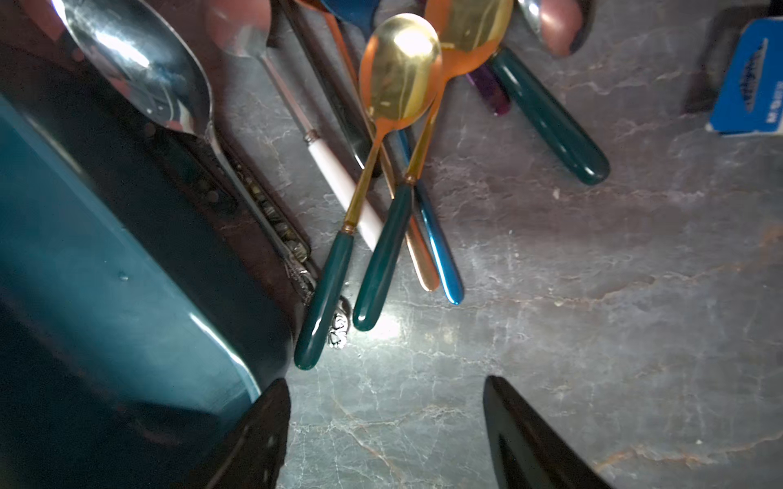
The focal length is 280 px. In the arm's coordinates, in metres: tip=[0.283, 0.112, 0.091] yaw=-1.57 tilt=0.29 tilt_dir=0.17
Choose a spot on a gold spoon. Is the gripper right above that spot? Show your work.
Gold spoon: pixel (400, 63)
Going straight down, the gripper lands at: (394, 299)
Gap right in the picture ≈ 0.002 m
Gap up in the picture ≈ 0.120 m
Picture right, in the arm's axes = (cos(yaw), sin(yaw)) = (cos(-1.57), sin(-1.57)) = (0.001, -1.000)
Picture up, in the arm's axes = (-sin(yaw), cos(yaw)) = (1.000, 0.001)
Move = gap right * picture right + gap up * picture up = 0.002 * (0.001, -1.000) + 0.120 * (1.000, 0.001) = (0.120, -0.002) m
New position = tip + move = (0.283, 0.112) + (0.120, -0.002) = (0.403, 0.110) m
Length of the move = sqrt(0.120^2 + (-0.002)^2) = 0.120 m
Lined up (within 0.02 m)? 0.120 >= 0.02, so no
